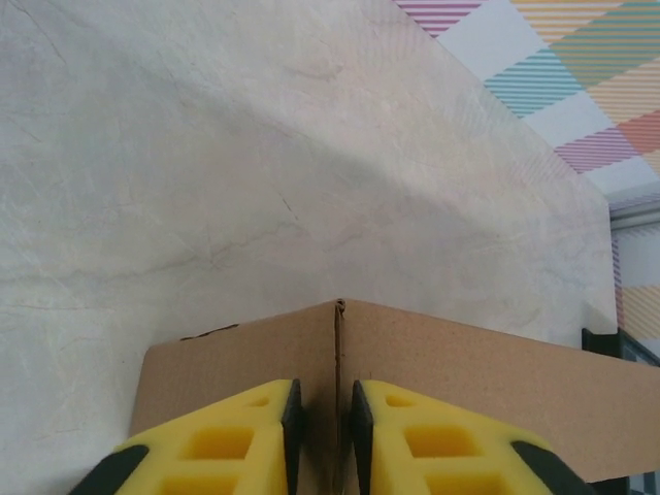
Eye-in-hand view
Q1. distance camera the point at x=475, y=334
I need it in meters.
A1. About 0.134 m.

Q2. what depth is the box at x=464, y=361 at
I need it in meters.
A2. About 0.128 m.

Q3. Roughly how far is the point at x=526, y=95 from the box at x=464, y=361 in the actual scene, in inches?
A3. About 18.3 in.

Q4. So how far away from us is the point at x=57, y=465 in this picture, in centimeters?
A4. About 18.0 cm.

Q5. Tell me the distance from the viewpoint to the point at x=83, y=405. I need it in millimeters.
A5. About 190 mm.

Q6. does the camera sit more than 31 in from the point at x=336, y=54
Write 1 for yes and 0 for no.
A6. 0

